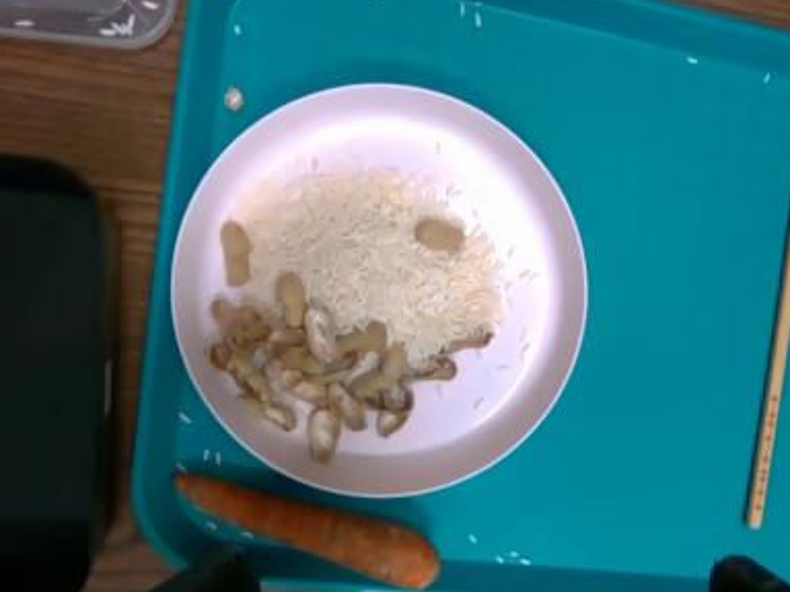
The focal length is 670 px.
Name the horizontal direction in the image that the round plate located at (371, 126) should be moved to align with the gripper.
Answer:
right
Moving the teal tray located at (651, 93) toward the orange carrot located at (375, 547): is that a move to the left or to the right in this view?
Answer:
left
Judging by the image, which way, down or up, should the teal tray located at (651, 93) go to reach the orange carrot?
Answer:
down
